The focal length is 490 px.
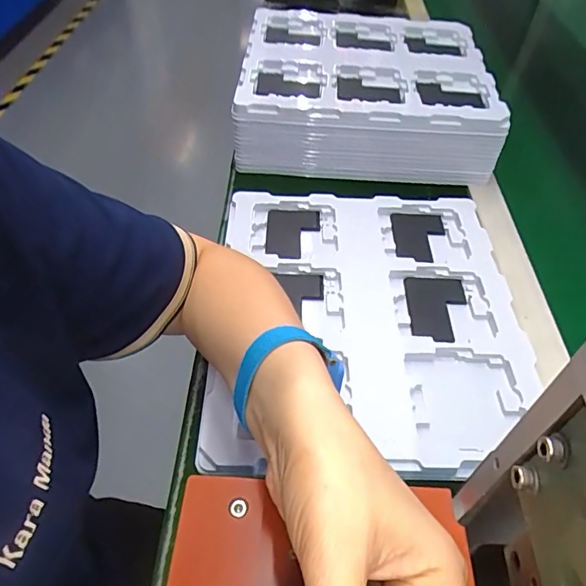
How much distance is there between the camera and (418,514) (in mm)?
184

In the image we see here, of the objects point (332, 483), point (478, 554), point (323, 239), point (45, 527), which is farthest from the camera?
point (323, 239)

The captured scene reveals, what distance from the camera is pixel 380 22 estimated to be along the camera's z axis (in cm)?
74.9

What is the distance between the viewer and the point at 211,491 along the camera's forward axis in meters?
0.249

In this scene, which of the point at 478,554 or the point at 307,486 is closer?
the point at 307,486

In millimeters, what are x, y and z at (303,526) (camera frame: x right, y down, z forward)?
(4, 83, 172)

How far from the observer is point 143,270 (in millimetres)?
306

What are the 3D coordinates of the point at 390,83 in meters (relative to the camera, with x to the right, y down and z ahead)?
(0.123, -0.264, 0.614)

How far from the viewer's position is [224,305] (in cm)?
34.2

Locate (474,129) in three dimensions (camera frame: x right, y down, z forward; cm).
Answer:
(20.6, -18.6, 55.4)

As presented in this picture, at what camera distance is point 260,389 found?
0.247m

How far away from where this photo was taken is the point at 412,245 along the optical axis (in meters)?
0.536

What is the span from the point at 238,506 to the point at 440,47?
68.0 cm

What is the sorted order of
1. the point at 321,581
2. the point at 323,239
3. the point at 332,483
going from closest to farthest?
the point at 321,581
the point at 332,483
the point at 323,239

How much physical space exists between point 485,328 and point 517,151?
20.21 inches

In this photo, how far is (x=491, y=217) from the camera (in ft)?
1.901

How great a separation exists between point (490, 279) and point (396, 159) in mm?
198

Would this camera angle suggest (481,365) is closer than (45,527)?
No

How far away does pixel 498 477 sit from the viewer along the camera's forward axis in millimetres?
208

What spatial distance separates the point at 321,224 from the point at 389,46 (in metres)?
0.310

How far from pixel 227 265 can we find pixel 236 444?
133 mm

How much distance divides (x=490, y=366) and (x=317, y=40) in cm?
53.3

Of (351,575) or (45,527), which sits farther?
(45,527)
